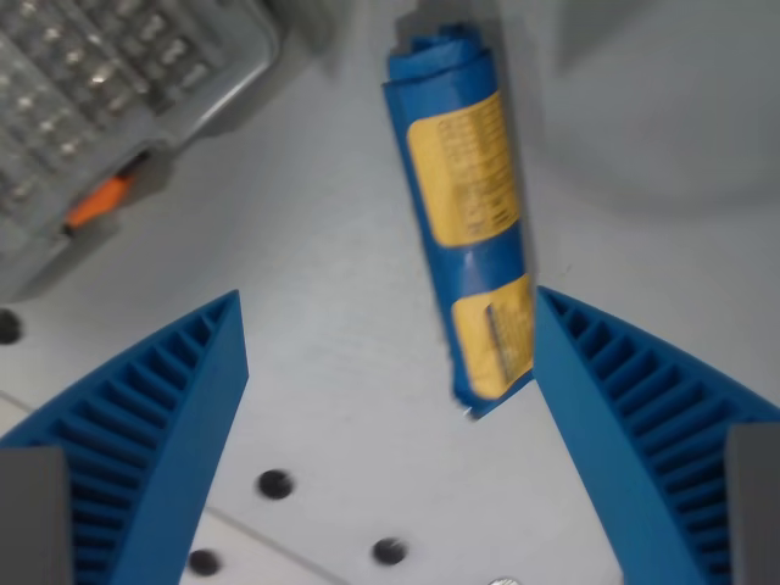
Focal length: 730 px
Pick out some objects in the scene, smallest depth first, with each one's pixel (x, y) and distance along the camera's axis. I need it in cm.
1. blue rolled plastic package: [444, 101], 25.2 cm
2. clear plastic case: [88, 87], 25.8 cm

